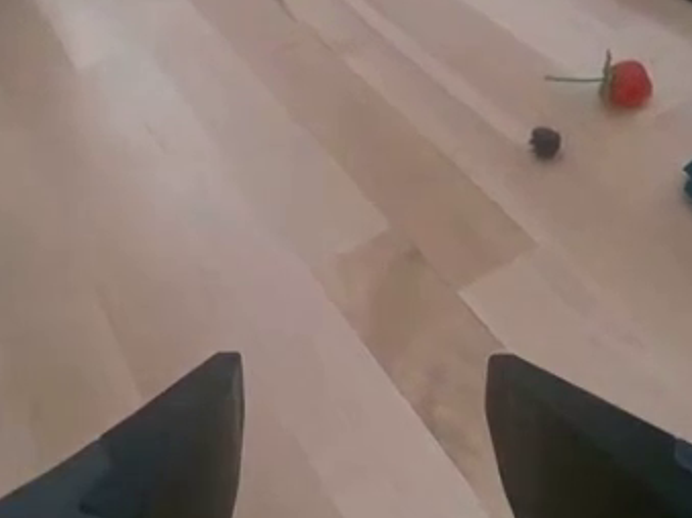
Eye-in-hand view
Question: State the distance between the gripper fingertips and the small red berry at (x=625, y=78). [centimeters] A rough figure will do.
Answer: Approx. 30 centimeters.

